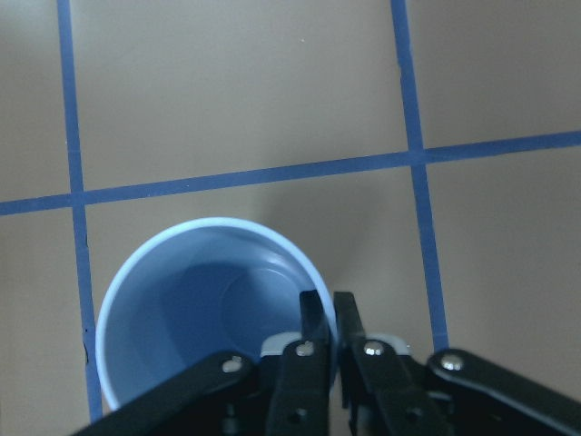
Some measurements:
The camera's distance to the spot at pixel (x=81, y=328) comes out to 11.4 inches.
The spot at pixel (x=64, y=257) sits 11.6 inches from the camera.
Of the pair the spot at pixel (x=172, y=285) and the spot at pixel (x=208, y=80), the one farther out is the spot at pixel (x=208, y=80).
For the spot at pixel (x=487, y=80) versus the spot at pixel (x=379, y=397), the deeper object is the spot at pixel (x=487, y=80).
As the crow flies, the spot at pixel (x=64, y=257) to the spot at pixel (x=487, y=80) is 12.3 inches.
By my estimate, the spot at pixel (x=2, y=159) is 12.0 inches from the camera.
